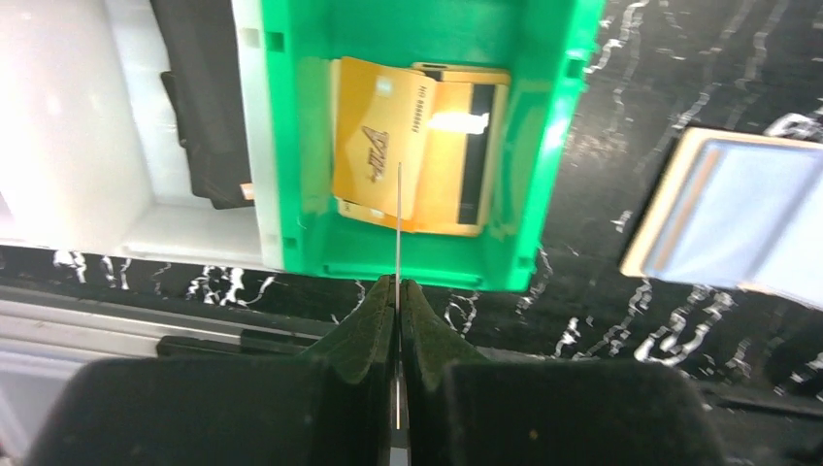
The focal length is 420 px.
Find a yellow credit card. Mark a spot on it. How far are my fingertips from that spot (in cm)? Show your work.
Where the fingertips would meet: pixel (397, 287), depth: about 14.9 cm
Yellow credit card: pixel (384, 92), depth: about 22.5 cm
Forward = object depth - fingertip depth = 22.5 - 14.9 = 7.6 cm
Right of the fingertips: about -0.8 cm
Down from the fingertips: about -9.5 cm
Straight-line distance = sqrt(forward^2 + right^2 + down^2) = sqrt(7.6^2 + (-0.8)^2 + (-9.5)^2) = 12.2 cm
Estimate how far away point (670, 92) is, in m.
0.231
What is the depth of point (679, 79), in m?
0.227
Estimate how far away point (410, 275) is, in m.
0.249
